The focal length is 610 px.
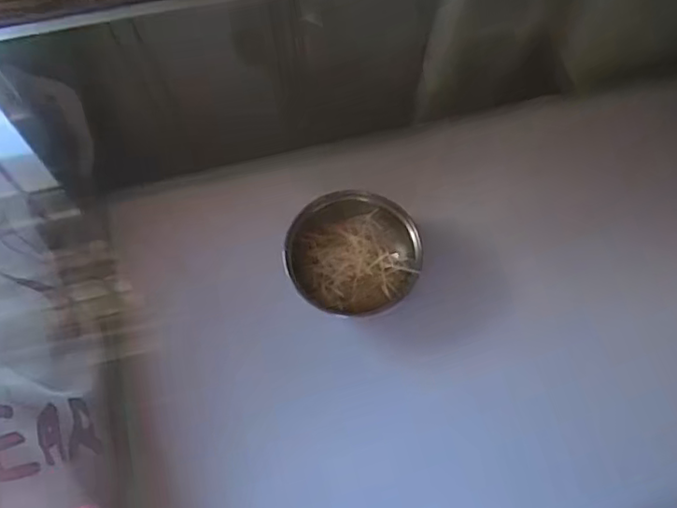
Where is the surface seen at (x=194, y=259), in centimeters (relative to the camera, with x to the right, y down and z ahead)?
(-18.3, 0.7, 78.2)

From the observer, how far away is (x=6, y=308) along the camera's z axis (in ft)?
1.818

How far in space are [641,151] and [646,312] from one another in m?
0.240

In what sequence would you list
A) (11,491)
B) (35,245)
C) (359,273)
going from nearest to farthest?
(11,491), (35,245), (359,273)

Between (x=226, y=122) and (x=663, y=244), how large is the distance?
0.676 metres

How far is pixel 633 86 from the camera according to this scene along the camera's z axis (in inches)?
34.83

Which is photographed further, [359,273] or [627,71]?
[627,71]

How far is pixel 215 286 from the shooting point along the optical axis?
2.613 feet

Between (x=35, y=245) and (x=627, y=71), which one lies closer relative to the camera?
(x=35, y=245)

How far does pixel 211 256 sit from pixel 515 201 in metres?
0.508

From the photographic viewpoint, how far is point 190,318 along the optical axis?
0.766m

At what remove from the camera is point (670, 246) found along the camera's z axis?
2.864 ft

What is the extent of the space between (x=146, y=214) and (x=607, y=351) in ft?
2.255

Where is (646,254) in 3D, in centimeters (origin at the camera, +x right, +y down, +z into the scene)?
(45.7, 0.1, 89.2)

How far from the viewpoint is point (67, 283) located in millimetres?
686

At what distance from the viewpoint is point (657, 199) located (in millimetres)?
893

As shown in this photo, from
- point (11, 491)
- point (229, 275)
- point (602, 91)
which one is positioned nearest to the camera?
point (11, 491)

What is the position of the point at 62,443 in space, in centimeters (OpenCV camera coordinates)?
(-23.6, 16.2, 52.9)

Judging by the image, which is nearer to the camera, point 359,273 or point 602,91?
point 359,273

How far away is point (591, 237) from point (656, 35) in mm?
300

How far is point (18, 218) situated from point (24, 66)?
170 millimetres

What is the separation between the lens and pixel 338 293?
2.270 ft

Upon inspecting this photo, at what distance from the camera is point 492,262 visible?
38.79 inches
